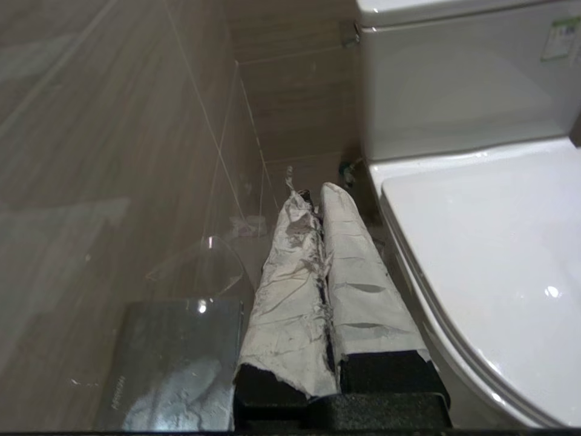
Work out how far the point at (532, 398) is from the camera's viewpoint. Tell me briefly. Looks like 0.479 m.
what is distance of the point at (437, 190) to the camera
Tell me briefly. About 0.729 m from the camera.
Of the point at (524, 280) and the point at (291, 146), which sits deeper in the scene? Answer in a sentence. The point at (291, 146) is the more distant one.
How much extra depth does the point at (223, 23) have over the point at (80, 225)? Answer in a sentence. It's 0.558 m farther away.
